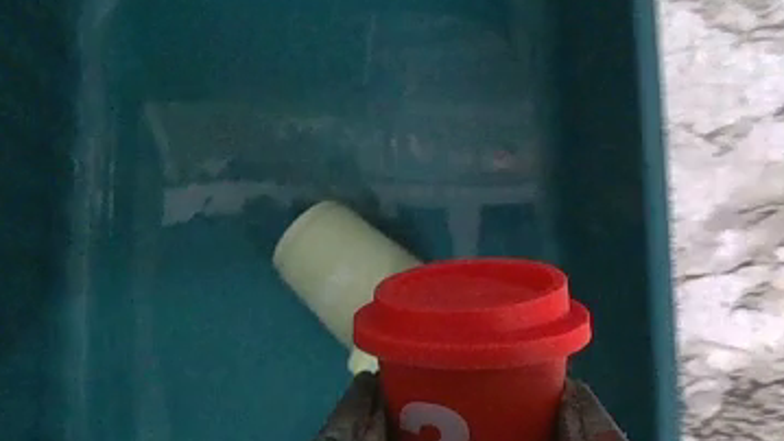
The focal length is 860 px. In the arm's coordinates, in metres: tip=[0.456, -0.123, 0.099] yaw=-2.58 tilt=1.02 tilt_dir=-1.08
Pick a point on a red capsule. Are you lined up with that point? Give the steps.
Red capsule: at (472, 339)
Where the gripper would land if it went straight down: (457, 396)
Gap right in the picture: about 0.000 m
Gap up in the picture: about 0.007 m
Picture right, in the arm's axes = (cos(yaw), sin(yaw)) = (cos(-2.58), sin(-2.58)) = (-0.846, -0.533)
Picture up, in the arm's axes = (-sin(yaw), cos(yaw)) = (0.533, -0.846)
Move = gap right * picture right + gap up * picture up = 0.000 * (-0.846, -0.533) + 0.007 * (0.533, -0.846) = (0.004, -0.006) m
Goal = tip + move = (0.456, -0.123) + (0.004, -0.006) = (0.460, -0.129) m
Length of the move = sqrt(0.004^2 + (-0.006)^2) = 0.007 m
Lined up (within 0.02 m)? 0.007 < 0.02, so yes
